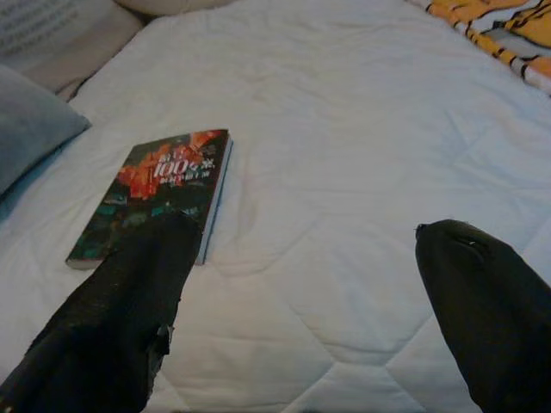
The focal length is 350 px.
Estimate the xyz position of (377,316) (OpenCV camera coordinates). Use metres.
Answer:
(0.078, 0.084, 0.275)

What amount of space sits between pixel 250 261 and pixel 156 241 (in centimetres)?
24.5

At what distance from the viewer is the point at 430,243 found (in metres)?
0.090

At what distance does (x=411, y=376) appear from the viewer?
0.863 ft

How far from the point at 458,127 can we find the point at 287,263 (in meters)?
0.251

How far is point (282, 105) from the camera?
1.705 ft

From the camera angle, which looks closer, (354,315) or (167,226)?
(167,226)

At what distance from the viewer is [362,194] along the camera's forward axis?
350 mm

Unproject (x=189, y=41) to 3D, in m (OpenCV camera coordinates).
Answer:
(-0.213, -0.406, 0.852)

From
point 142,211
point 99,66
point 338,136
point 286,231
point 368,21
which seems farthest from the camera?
point 99,66

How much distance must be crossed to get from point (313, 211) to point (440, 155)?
14.8 cm

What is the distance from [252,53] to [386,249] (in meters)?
0.551

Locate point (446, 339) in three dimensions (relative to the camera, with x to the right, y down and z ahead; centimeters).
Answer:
(4.1, 3.2, 8.5)

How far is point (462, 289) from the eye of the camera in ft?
0.256

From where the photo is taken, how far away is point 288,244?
12.79 inches

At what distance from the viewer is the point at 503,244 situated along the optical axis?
0.077m

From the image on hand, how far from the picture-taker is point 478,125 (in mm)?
385

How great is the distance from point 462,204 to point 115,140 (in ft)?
1.599

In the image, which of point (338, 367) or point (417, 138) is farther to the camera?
point (417, 138)

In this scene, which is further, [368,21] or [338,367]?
[368,21]

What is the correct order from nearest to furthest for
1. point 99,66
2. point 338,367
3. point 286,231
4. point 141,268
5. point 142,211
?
point 141,268
point 338,367
point 286,231
point 142,211
point 99,66

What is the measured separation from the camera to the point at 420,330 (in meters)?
0.267

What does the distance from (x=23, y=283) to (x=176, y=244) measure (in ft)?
1.196
